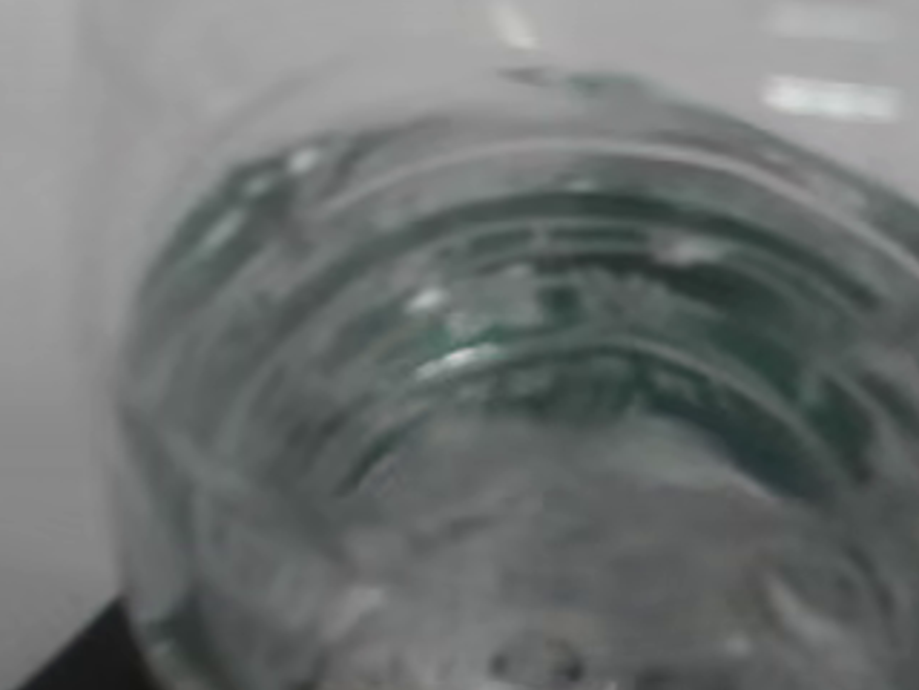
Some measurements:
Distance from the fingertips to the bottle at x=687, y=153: 16.0 centimetres.
